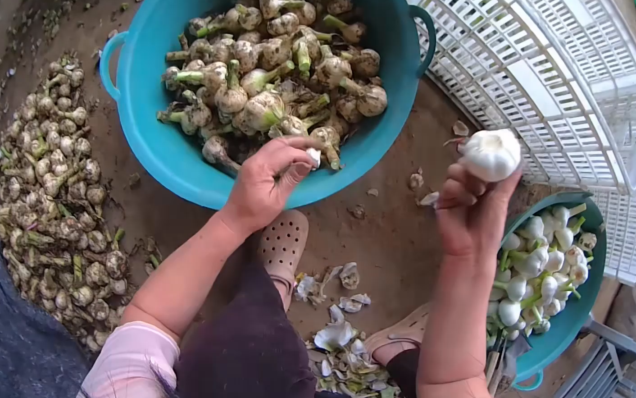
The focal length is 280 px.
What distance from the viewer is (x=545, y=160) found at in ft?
1.56

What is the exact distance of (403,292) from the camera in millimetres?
651

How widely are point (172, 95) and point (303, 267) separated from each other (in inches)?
18.57

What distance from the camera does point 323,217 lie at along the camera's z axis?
0.61 metres

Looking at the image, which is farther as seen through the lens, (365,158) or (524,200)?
(524,200)

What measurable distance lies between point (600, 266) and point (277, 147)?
3.155 ft

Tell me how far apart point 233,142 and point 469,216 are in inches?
17.30

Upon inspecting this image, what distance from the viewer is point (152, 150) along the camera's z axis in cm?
42.0

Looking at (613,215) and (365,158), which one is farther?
(613,215)

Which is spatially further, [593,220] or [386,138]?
[593,220]

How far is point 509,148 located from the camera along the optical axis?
0.20 m

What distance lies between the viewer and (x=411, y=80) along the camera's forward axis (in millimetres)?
412

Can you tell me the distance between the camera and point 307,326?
25.00 inches

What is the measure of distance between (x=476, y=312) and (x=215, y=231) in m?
0.31

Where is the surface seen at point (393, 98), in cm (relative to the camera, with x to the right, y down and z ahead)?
(12.5, -17.0, 43.5)

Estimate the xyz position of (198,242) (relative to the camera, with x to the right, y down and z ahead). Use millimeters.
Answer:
(-142, 53, 308)

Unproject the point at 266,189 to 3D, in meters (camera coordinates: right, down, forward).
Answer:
(-0.056, -0.010, 0.300)

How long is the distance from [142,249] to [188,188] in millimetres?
349

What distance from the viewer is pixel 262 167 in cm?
29.5

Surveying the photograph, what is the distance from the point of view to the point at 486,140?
21.8 cm

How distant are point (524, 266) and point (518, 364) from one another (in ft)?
1.56
